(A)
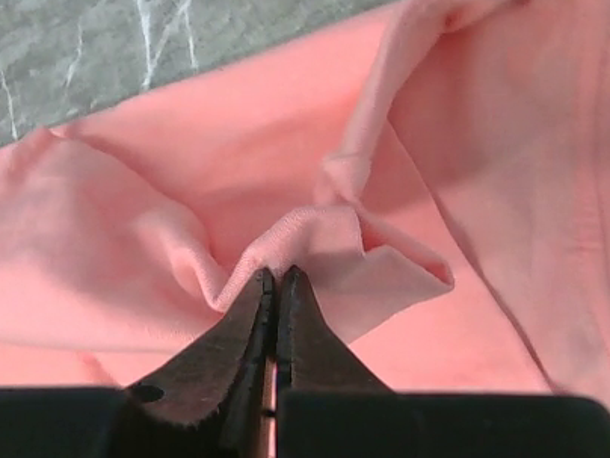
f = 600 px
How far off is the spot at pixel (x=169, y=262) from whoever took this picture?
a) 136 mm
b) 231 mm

b

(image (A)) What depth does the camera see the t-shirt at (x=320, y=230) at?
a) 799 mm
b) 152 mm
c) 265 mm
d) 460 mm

b

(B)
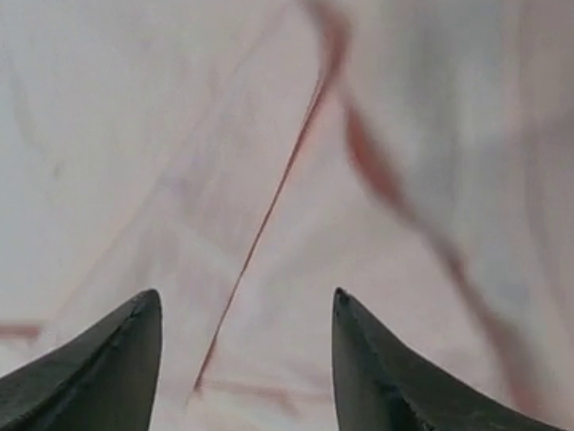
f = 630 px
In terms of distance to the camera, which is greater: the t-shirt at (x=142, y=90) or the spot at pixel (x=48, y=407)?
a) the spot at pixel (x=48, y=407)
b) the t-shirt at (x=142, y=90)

b

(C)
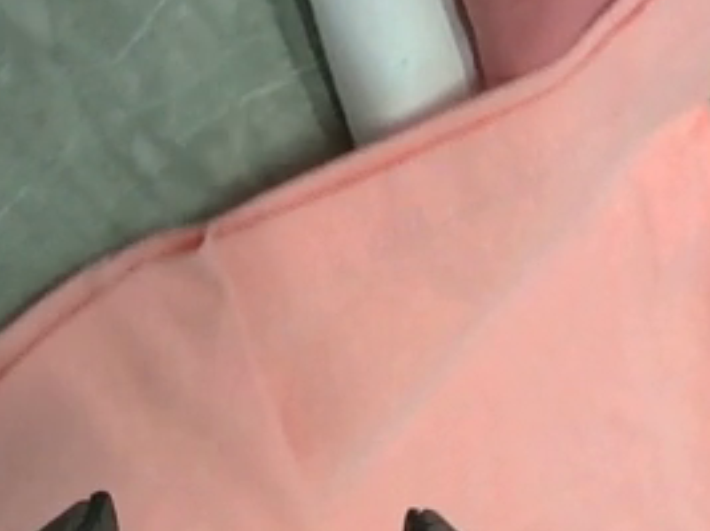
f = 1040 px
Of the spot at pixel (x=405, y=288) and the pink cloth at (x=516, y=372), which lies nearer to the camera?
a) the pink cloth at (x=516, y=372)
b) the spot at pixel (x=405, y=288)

b

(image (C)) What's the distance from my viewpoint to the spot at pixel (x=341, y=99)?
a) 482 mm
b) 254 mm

b

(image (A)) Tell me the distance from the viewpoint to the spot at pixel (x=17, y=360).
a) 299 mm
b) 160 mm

a

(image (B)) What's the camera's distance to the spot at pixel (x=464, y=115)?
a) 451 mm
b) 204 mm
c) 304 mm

b

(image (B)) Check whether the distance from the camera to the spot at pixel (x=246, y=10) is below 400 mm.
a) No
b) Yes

b

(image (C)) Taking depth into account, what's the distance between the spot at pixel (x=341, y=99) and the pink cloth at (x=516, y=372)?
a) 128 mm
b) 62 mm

a

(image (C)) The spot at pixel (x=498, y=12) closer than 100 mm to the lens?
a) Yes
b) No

b

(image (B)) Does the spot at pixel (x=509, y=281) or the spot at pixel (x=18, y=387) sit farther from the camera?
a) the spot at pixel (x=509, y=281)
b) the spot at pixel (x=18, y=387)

a

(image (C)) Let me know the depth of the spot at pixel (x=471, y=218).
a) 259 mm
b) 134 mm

a

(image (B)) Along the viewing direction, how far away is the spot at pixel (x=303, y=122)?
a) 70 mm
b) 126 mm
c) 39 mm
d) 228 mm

d

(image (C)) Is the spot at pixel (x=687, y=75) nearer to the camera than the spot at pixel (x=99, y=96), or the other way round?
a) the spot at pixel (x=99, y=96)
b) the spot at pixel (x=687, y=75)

a

